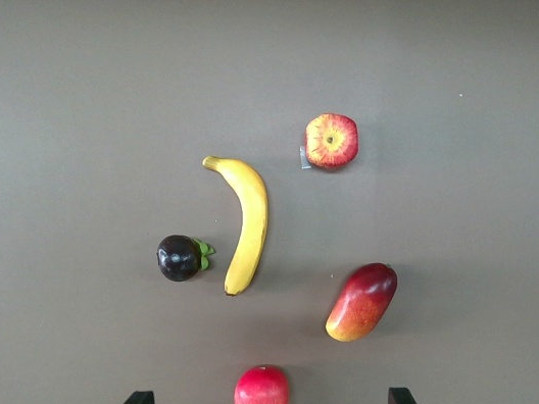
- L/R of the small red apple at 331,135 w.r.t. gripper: right
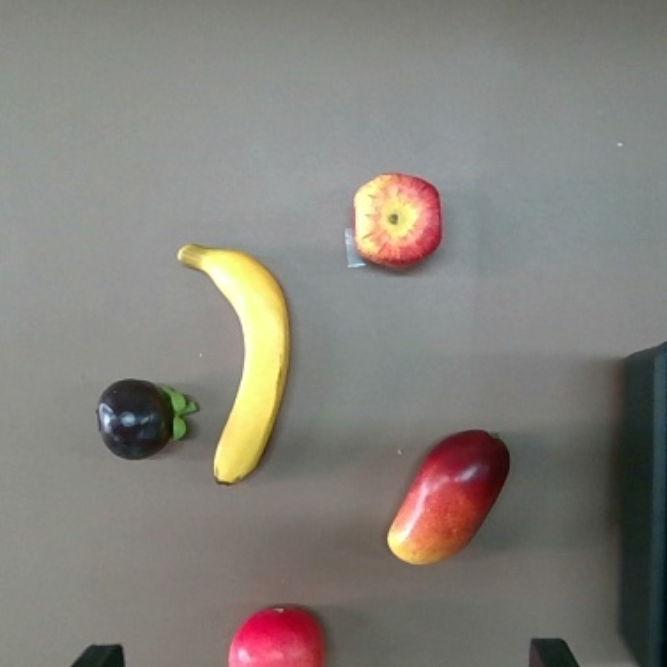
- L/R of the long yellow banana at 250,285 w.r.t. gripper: left
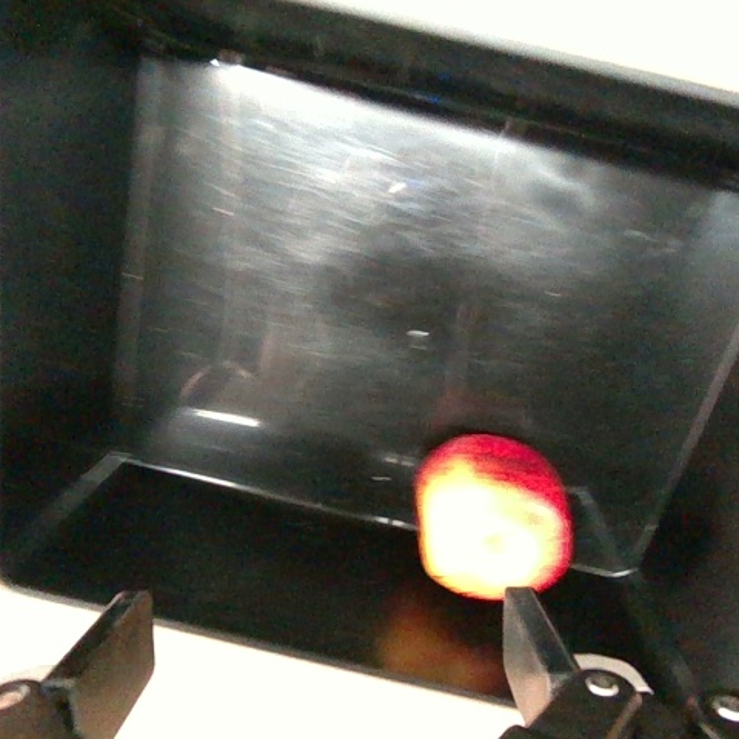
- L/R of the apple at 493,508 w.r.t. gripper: right
